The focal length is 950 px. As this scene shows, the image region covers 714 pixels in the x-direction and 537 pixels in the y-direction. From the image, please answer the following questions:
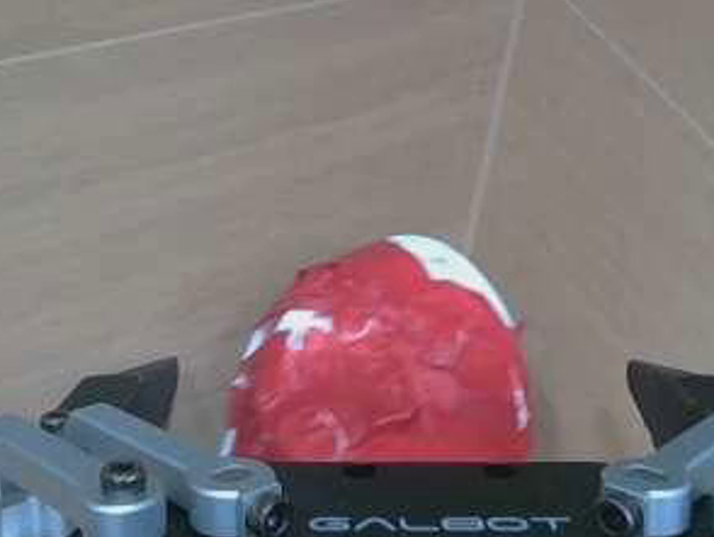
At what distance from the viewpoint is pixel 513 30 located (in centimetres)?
33.0

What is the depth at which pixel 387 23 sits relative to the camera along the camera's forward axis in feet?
1.059

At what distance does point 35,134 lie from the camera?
270 millimetres

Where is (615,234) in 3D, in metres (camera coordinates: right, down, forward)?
(0.076, -0.011, 0.281)

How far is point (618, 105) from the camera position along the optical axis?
1.037ft

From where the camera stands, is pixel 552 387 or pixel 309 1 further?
pixel 309 1

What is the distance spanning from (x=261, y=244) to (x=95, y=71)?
8.1 cm

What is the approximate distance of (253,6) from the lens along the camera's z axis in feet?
1.046

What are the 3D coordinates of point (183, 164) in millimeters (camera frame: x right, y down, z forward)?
(-50, -31, 275)

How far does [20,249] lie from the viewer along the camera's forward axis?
0.248 meters

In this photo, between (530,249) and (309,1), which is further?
(309,1)

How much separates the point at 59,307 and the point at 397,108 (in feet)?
0.398

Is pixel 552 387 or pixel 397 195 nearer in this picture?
pixel 552 387

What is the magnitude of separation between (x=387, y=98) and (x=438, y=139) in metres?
0.023

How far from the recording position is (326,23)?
319 mm

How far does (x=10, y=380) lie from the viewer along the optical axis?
22.5 cm

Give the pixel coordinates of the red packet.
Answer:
(384, 363)

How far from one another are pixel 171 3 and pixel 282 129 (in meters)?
0.067
